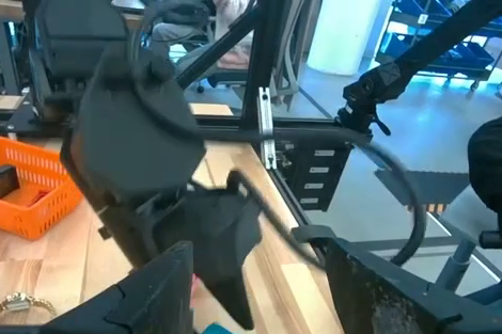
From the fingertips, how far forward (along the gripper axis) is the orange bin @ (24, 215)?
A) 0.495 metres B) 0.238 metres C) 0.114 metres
B)

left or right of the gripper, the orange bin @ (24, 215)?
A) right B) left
B)

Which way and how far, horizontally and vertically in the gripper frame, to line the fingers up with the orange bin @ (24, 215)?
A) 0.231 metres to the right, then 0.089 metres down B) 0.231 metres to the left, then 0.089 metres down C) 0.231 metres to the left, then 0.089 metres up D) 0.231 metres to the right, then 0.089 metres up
B)

